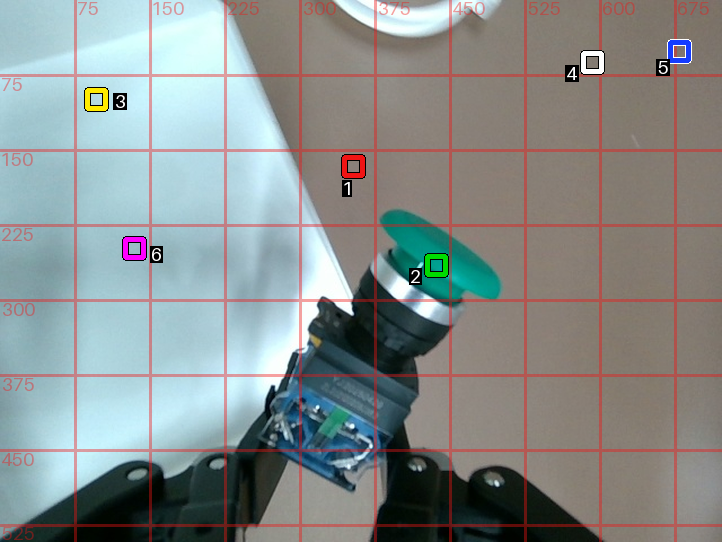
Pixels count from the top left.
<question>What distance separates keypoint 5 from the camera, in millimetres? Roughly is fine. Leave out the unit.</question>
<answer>447</answer>
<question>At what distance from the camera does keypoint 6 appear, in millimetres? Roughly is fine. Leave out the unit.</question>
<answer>301</answer>
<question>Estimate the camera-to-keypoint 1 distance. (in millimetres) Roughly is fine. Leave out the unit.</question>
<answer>365</answer>
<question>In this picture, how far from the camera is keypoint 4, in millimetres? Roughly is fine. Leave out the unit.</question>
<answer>423</answer>
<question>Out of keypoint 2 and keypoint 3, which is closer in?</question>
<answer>keypoint 2</answer>
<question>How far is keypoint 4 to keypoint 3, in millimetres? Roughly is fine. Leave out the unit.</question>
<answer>436</answer>
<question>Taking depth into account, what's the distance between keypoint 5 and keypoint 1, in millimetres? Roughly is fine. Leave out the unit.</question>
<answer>372</answer>
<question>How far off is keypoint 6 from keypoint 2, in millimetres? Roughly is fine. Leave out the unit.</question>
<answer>261</answer>
